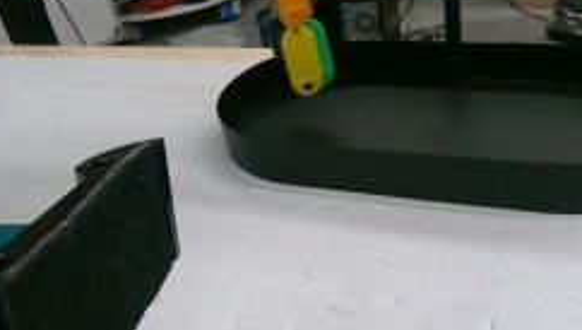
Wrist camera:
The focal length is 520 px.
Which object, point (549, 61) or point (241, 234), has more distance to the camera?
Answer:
That's point (549, 61).
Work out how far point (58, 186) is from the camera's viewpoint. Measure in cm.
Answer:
Roughly 36.1 centimetres.
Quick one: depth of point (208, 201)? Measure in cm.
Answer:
About 31.4 centimetres.
